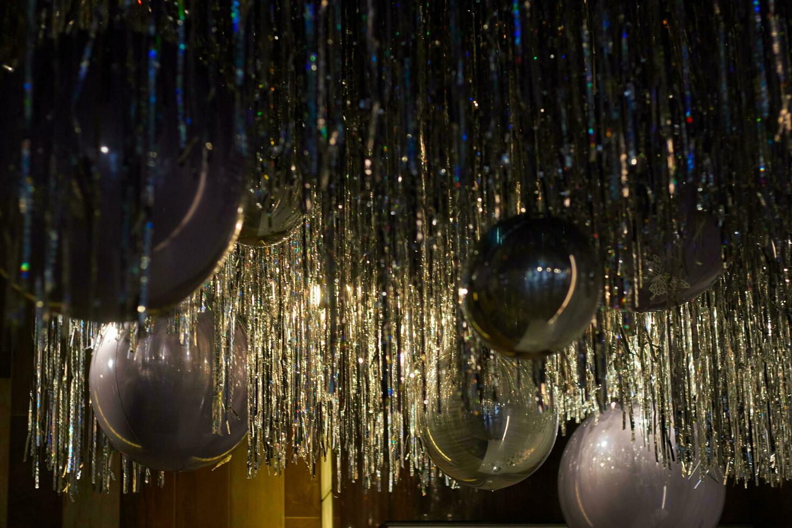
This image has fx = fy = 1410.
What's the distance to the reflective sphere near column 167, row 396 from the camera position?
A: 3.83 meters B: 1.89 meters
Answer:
A
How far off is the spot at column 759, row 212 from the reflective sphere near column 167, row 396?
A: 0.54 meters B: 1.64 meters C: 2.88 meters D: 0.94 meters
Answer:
B
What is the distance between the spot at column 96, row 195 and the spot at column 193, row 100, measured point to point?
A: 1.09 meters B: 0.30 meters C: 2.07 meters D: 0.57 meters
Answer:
B
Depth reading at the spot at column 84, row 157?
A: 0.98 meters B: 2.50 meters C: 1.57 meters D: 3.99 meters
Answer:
B
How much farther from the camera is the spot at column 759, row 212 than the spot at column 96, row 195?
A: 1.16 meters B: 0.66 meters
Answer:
A
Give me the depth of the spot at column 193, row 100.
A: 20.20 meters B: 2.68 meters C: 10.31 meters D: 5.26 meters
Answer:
B
